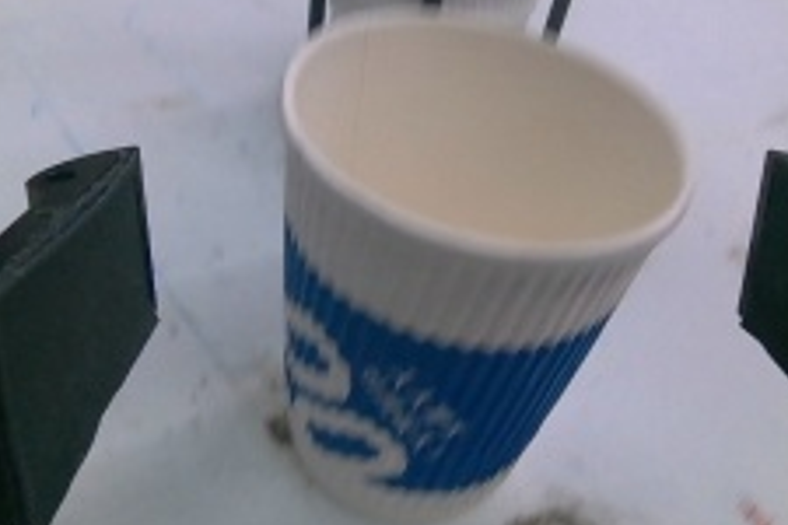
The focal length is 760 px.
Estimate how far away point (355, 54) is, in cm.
15.9
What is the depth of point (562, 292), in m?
0.119
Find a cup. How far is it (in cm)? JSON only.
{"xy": [488, 155], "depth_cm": 17.6}
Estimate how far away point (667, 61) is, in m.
0.408
